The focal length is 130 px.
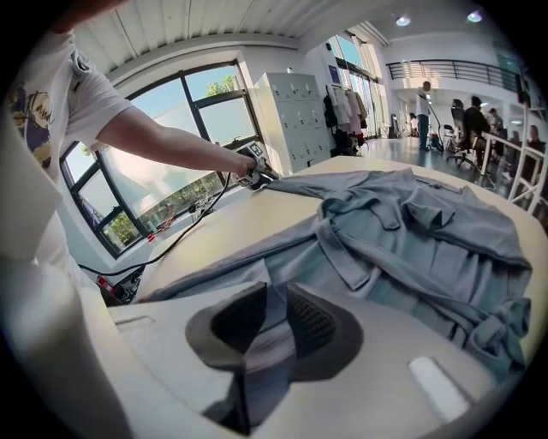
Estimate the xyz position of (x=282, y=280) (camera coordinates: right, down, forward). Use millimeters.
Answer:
(10, 77, 154)

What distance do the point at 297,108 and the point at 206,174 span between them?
1.761m

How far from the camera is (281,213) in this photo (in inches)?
12.26

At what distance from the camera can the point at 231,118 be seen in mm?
1755

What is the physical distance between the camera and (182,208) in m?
2.010

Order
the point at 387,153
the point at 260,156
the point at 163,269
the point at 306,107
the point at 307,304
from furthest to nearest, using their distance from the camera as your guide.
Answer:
the point at 387,153, the point at 306,107, the point at 260,156, the point at 163,269, the point at 307,304

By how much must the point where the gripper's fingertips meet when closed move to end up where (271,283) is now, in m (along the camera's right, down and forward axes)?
(0.002, 0.023, 0.039)

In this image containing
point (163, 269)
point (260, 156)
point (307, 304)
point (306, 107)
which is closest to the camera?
point (307, 304)

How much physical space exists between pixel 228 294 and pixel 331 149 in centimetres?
319.7

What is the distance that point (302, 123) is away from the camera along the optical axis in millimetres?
1612

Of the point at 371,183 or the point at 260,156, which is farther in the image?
the point at 260,156

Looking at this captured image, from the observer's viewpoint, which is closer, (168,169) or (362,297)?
(362,297)

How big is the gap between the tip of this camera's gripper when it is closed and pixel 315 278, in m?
0.076

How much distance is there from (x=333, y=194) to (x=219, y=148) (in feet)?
1.163

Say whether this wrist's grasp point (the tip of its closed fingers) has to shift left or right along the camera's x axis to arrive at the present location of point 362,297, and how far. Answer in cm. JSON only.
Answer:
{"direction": "right", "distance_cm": 10.0}

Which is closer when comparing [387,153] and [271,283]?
[271,283]

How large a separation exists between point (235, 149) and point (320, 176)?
2.051 metres

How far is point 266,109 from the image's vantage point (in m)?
1.530

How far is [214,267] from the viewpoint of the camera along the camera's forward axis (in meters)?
0.205

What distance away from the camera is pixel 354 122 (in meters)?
2.152

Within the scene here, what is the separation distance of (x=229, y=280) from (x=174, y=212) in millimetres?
2482

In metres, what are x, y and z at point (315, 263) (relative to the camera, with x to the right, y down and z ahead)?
(0.056, 0.060, 0.169)

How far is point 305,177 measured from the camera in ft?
1.527

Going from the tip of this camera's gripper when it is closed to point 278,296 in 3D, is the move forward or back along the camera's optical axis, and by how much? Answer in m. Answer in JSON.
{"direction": "forward", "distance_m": 0.032}

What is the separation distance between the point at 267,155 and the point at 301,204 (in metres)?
2.245

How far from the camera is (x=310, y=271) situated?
0.161 metres

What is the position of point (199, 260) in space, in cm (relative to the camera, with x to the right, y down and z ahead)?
(-16.4, 8.8, 25.1)
